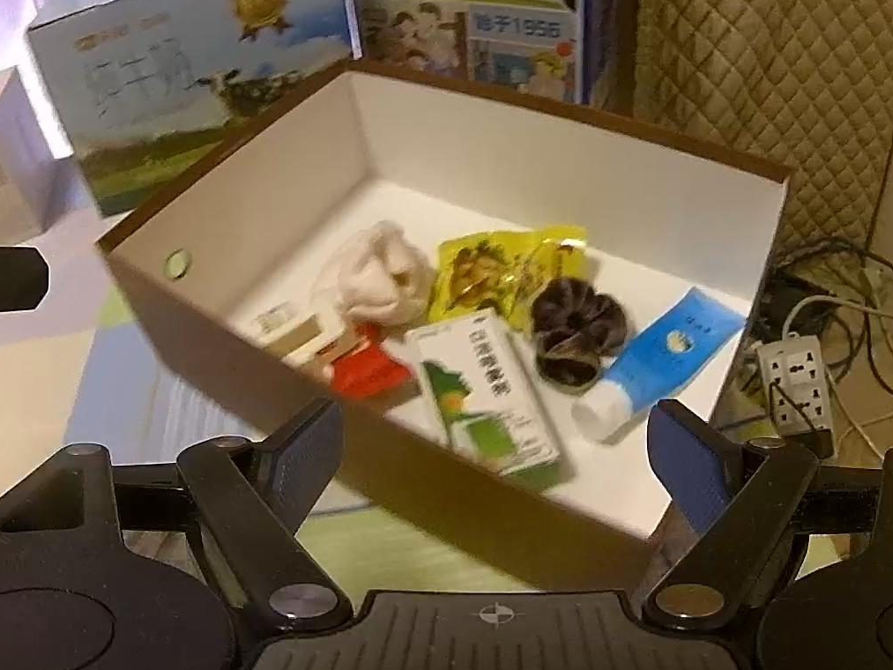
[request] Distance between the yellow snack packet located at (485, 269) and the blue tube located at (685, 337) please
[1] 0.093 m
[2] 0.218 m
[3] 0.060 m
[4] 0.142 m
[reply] [4]
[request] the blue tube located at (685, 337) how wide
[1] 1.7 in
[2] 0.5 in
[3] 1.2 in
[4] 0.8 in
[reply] [1]
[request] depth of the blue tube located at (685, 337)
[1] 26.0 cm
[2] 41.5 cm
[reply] [2]
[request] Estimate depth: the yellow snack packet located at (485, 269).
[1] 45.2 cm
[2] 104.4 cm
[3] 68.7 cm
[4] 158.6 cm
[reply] [1]
